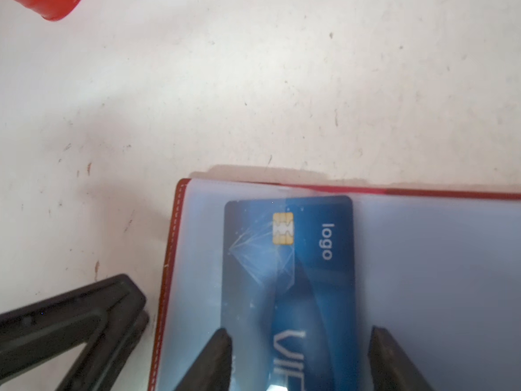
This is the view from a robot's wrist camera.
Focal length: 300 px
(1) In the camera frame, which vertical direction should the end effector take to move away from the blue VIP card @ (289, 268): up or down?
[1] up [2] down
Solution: 2
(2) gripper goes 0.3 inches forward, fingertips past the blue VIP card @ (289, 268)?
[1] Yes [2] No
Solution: 2
